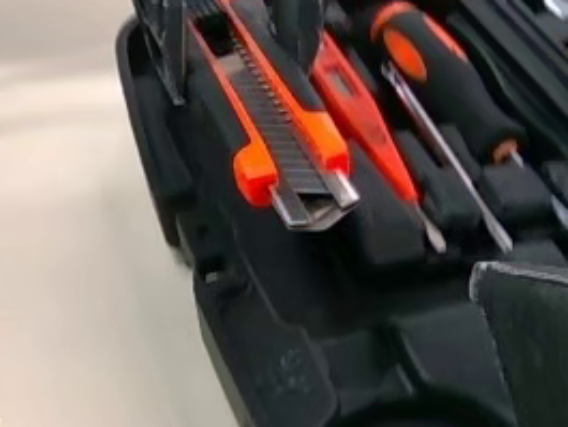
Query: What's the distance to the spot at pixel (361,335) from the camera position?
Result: The depth is 0.240 m.
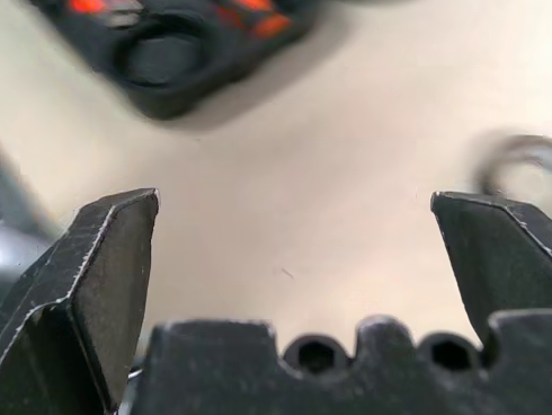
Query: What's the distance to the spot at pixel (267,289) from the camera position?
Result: The depth is 0.202 m.
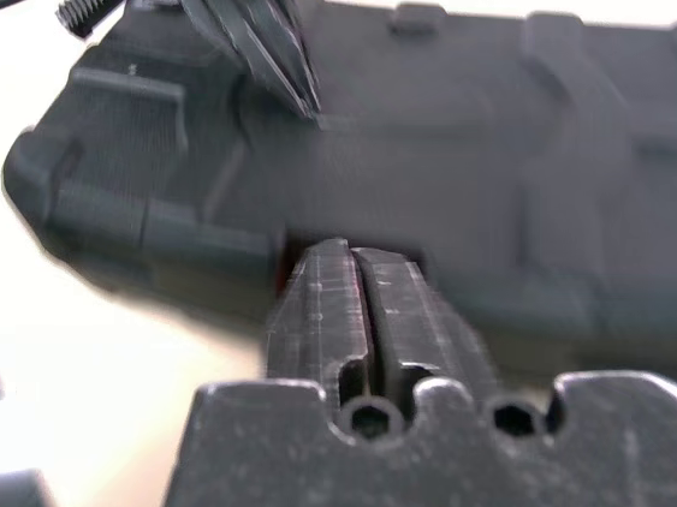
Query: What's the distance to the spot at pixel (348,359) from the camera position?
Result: The depth is 0.063 m.
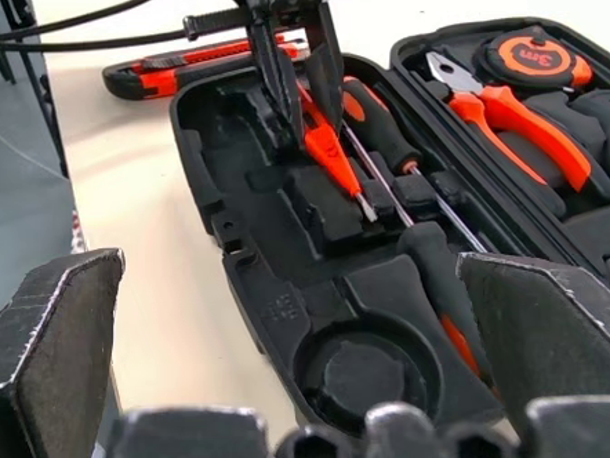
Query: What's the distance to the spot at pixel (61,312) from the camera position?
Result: The depth is 0.067 m.
